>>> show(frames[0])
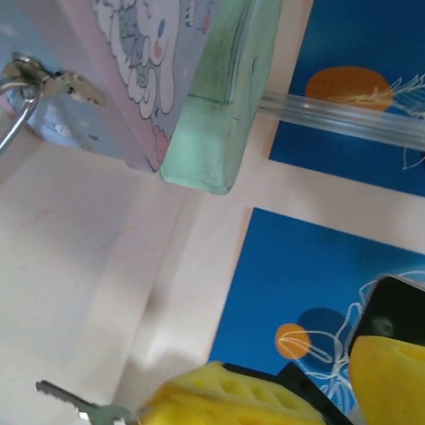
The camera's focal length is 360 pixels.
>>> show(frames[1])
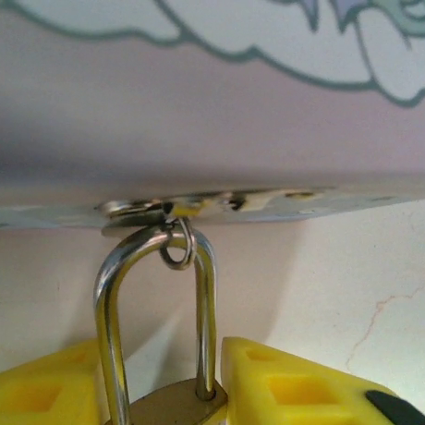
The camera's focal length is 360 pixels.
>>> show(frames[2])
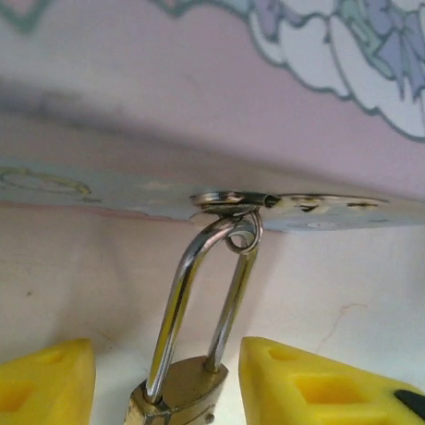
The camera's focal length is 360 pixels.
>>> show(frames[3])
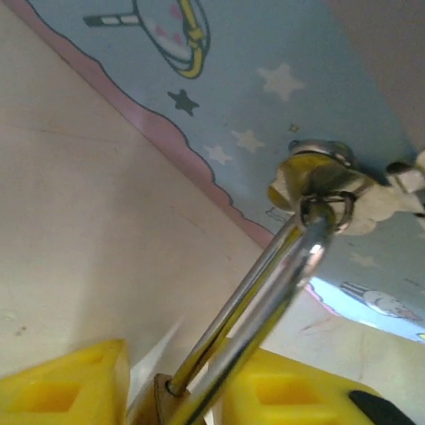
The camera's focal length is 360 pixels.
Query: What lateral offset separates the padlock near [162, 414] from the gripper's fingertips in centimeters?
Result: left: 0.1
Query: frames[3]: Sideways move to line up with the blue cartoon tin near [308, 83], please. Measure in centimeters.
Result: right: 1.7
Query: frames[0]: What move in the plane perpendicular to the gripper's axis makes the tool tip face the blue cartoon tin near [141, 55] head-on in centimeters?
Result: left: 1.0; up: 6.7
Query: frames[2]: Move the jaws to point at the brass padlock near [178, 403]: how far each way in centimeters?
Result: right: 0.3; down: 0.6
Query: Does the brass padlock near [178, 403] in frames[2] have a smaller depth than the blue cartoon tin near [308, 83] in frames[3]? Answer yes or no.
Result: no
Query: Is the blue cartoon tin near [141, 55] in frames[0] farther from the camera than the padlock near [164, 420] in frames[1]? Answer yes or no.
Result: yes
